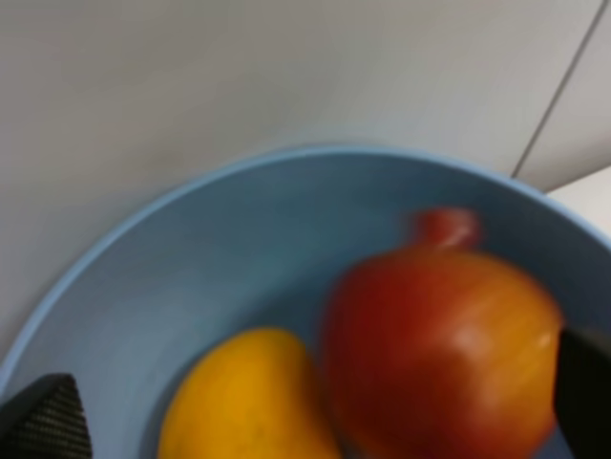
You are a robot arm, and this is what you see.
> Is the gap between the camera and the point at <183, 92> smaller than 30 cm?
yes
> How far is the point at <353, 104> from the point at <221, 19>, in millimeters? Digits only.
74
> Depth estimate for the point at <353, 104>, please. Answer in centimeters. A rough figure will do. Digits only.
25
